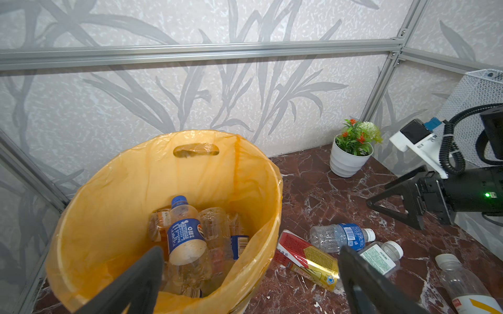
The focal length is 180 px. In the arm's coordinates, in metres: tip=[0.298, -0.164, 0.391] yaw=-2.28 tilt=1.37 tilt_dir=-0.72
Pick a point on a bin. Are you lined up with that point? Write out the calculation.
Bin: at (208, 166)
Going straight down, the gripper lands: below the picture
Offset right in the picture ~ -0.078 m
Offset up in the picture ~ 0.238 m
Picture right, in the arm's axes = (cos(yaw), sin(yaw)) = (cos(-2.28), sin(-2.28)) = (-0.651, -0.759)
Picture up, in the arm's axes = (-sin(yaw), cos(yaw)) = (0.759, -0.651)
Move = offset right * picture right + offset up * picture up = -0.078 * (-0.651, -0.759) + 0.238 * (0.759, -0.651) = (0.231, -0.096) m
New position = tip + move = (0.298, -0.164) + (0.231, -0.096) = (0.529, -0.260) m
Length of the move = sqrt(0.231**2 + (-0.096)**2) = 0.250 m
Lined up (within 0.02 m)? 0.250 >= 0.02, so no
